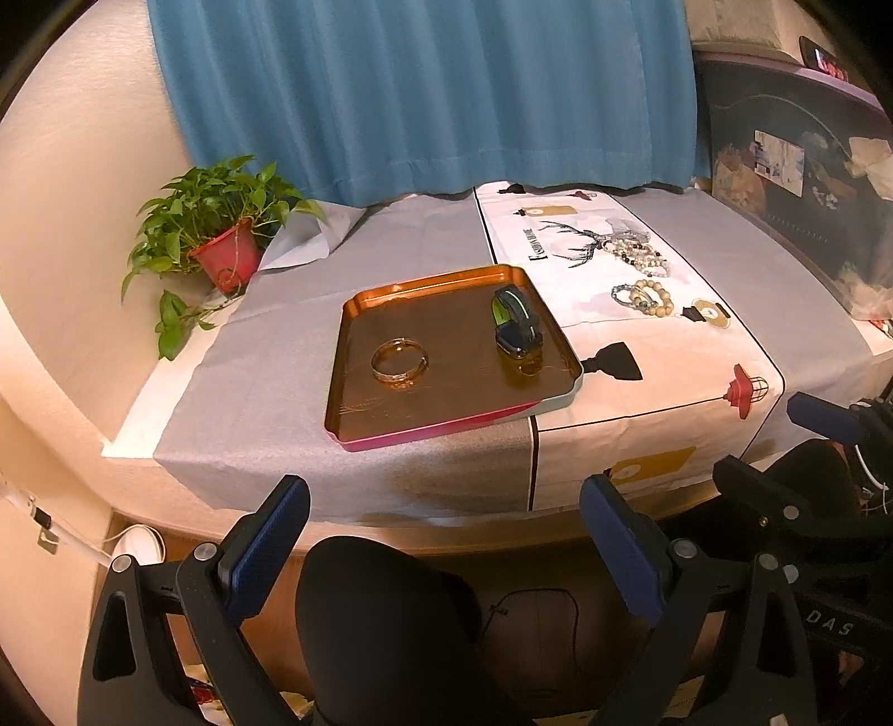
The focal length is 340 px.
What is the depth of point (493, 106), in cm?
59.4
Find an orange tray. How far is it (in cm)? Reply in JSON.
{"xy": [469, 386], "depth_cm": 33.9}
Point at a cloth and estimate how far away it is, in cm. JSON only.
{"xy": [370, 101], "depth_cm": 56.7}
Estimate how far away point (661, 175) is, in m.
0.631
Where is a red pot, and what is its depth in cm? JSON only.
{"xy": [230, 258], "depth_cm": 56.3}
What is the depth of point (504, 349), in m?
0.355
